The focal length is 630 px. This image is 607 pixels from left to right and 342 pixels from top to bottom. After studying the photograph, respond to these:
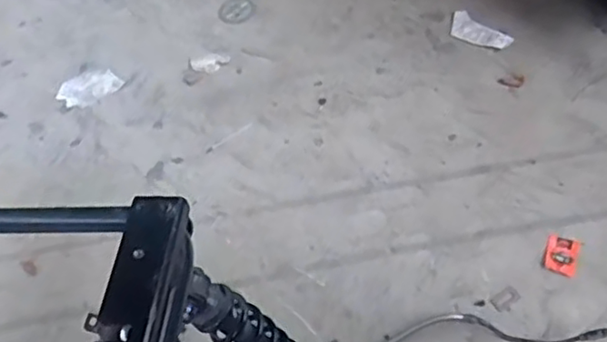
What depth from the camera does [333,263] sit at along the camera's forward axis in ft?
3.52

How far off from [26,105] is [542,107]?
3.467 feet

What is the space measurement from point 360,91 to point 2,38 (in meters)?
0.87

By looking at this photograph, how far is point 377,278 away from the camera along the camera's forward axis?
1047mm

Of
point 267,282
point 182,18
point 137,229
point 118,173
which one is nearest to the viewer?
point 137,229

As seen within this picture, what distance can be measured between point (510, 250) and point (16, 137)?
1.01 metres

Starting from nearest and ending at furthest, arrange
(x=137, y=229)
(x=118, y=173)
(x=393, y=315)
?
(x=137, y=229)
(x=393, y=315)
(x=118, y=173)

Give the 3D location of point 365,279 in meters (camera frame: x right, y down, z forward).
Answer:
(0.105, 0.183, 1.050)

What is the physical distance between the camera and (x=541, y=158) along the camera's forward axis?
1.15 metres

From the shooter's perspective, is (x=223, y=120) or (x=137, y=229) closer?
(x=137, y=229)

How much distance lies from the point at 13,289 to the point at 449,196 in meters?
0.78

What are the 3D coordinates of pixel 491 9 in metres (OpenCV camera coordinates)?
(0.412, -0.354, 1.364)

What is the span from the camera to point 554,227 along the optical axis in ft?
3.47

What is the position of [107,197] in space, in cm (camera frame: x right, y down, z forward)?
(-38.8, 5.4, 127.9)

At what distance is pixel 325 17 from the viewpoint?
4.607 ft

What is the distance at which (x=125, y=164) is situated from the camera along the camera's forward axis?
1.27 metres

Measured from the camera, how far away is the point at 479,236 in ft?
3.52

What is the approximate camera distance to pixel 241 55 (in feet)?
4.53

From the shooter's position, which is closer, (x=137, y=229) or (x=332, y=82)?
(x=137, y=229)

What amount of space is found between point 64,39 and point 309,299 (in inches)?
33.97

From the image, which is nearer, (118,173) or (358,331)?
(358,331)

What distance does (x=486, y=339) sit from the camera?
0.95 meters
